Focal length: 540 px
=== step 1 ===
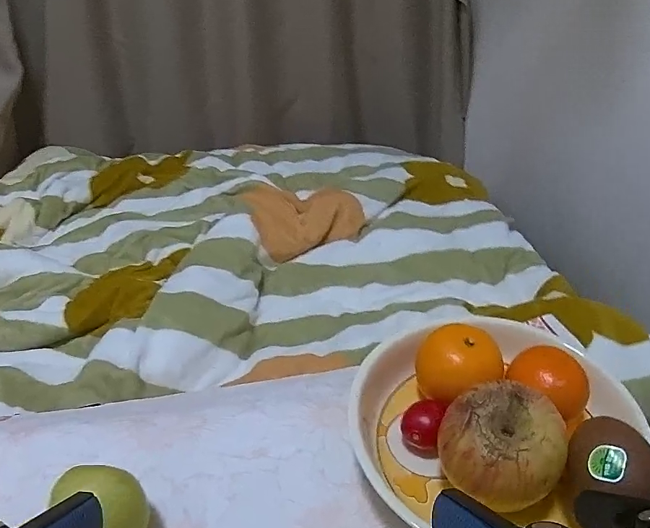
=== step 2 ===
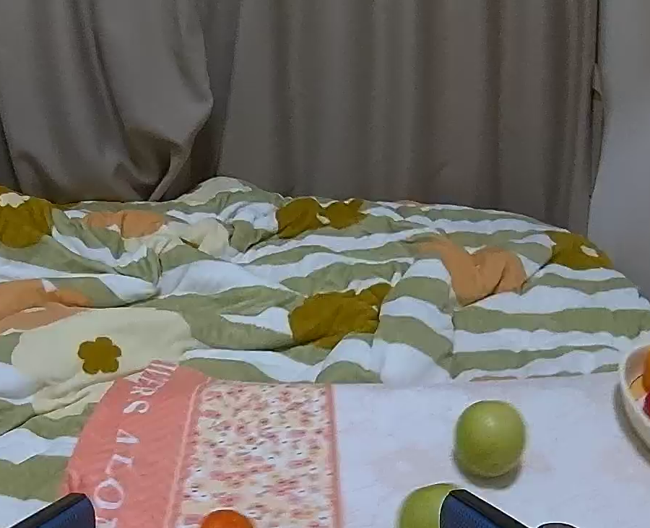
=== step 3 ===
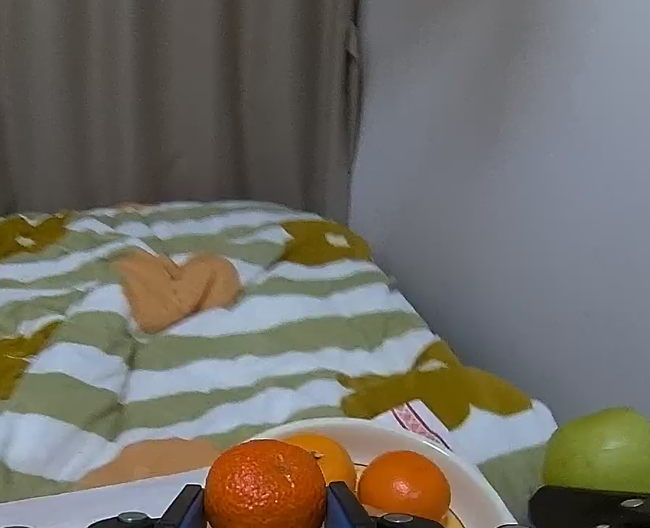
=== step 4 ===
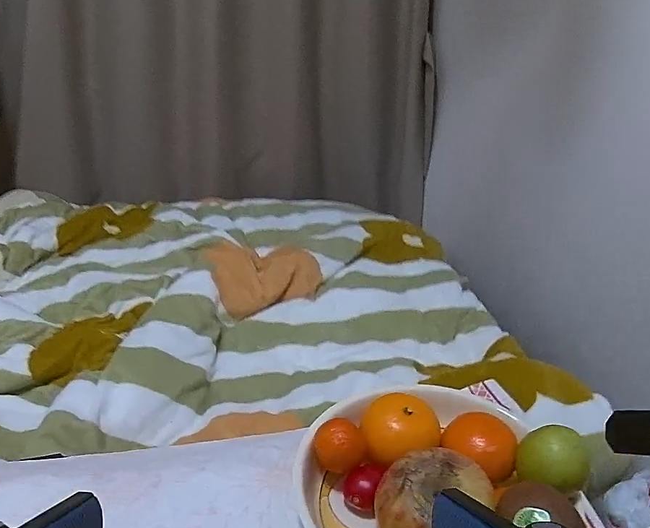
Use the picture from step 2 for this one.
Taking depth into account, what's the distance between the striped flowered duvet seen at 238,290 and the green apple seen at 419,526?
0.702 m.
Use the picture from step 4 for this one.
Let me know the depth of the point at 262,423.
0.601 m.
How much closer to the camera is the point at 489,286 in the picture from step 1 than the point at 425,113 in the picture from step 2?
0.683 m.
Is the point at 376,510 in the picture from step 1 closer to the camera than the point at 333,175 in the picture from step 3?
Yes.
